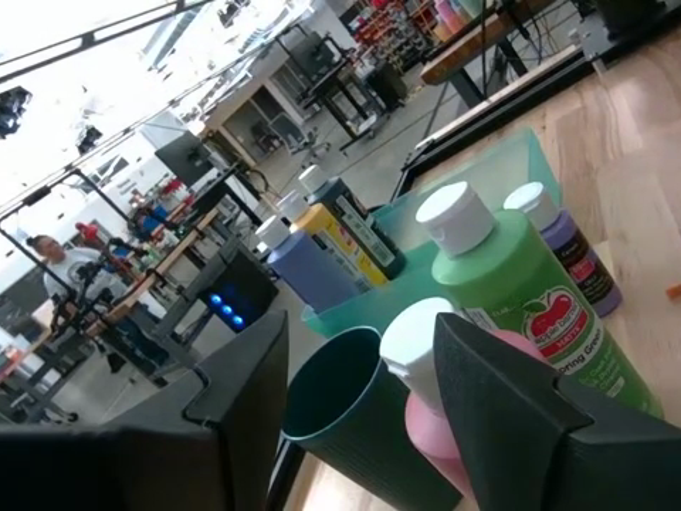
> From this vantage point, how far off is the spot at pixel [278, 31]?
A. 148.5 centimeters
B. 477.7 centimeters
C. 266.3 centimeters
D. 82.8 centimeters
B
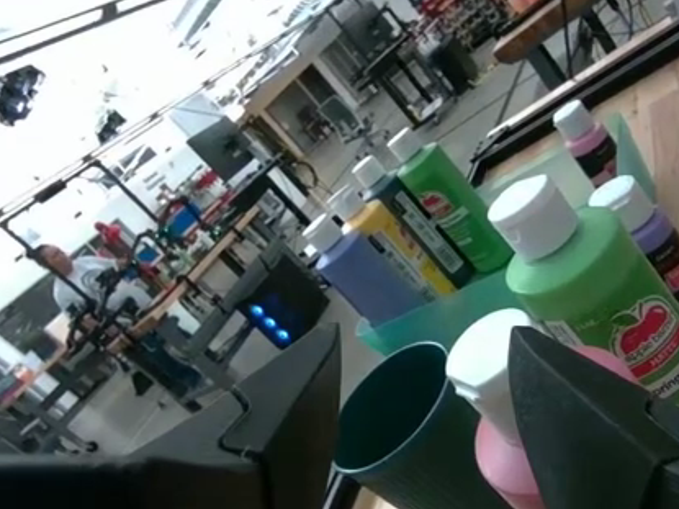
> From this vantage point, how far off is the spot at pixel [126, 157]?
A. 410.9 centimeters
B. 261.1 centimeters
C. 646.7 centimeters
A
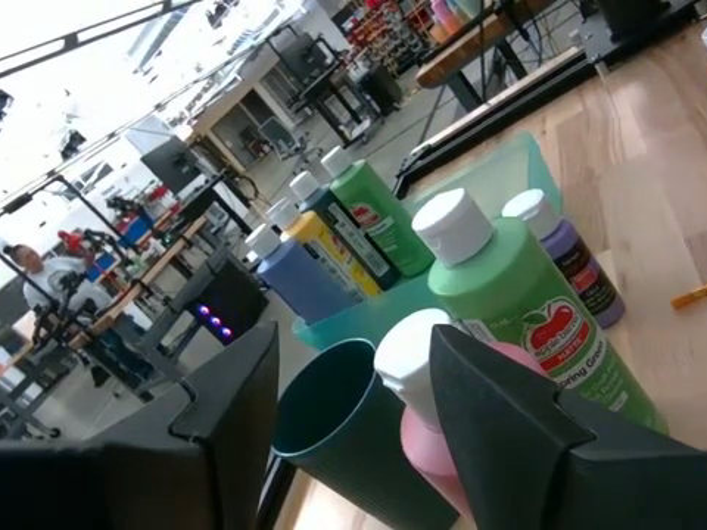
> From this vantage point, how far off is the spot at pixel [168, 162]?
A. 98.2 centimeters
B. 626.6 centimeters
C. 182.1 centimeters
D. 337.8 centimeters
D
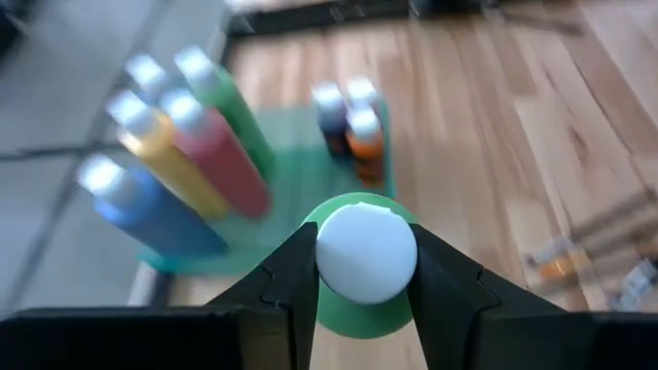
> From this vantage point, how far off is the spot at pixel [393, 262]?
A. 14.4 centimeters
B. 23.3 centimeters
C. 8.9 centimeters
C
